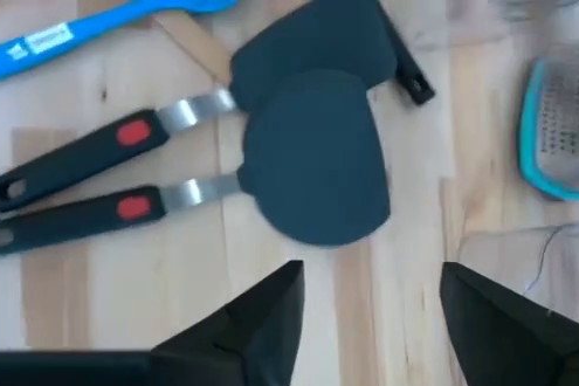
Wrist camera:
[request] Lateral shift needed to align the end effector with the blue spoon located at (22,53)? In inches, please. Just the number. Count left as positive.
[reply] 8.5
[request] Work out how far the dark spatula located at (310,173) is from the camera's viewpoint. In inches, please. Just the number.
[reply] 11.2
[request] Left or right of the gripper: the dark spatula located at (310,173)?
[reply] left
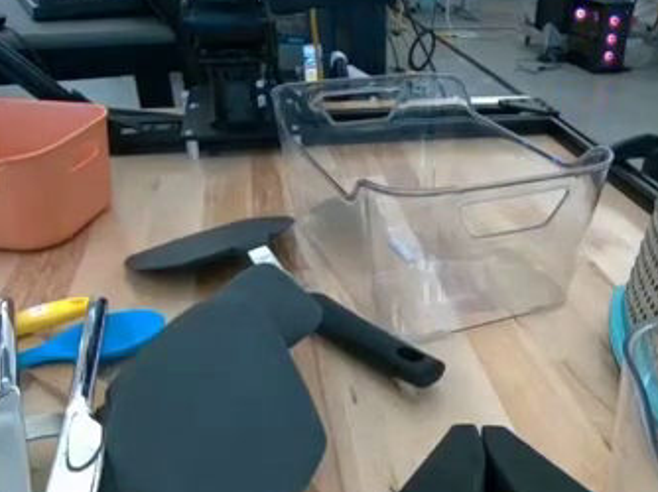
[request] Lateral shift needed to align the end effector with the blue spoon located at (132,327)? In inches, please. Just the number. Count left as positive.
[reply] 7.4
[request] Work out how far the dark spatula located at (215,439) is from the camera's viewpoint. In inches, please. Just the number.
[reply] 11.0
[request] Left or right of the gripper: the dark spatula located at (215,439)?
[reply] left
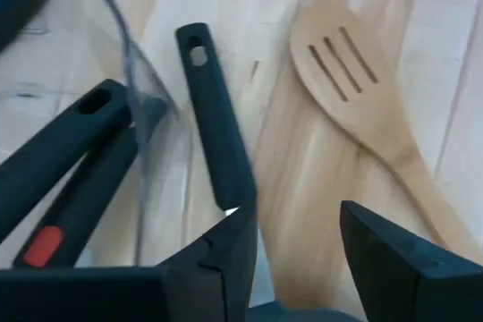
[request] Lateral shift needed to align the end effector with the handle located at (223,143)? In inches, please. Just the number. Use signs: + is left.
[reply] 1.7
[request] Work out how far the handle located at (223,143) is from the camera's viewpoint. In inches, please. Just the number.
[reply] 7.0
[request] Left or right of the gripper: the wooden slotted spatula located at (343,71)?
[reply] right
